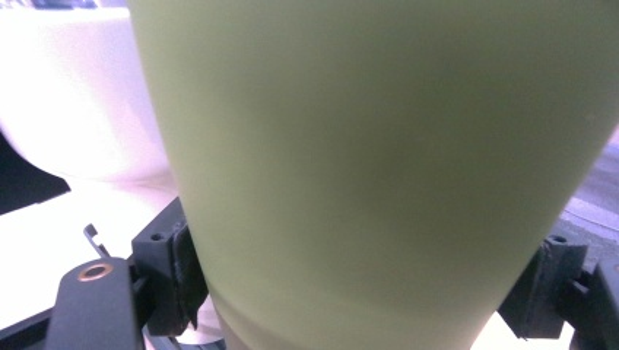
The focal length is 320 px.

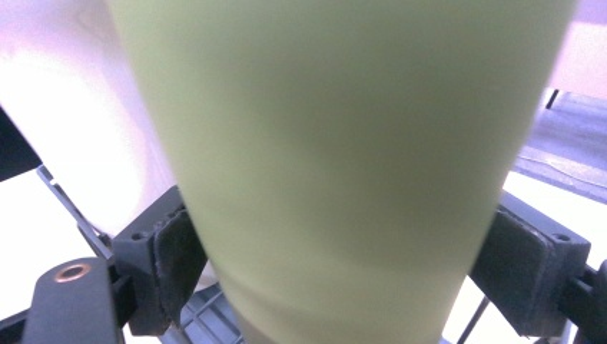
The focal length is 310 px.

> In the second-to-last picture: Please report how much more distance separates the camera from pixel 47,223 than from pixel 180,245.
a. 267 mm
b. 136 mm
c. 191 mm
a
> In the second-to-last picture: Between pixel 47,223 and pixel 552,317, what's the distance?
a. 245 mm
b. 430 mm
b
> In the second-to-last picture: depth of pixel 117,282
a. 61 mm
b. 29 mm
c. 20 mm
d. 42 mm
a
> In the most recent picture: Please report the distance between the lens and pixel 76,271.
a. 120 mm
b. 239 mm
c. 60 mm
c
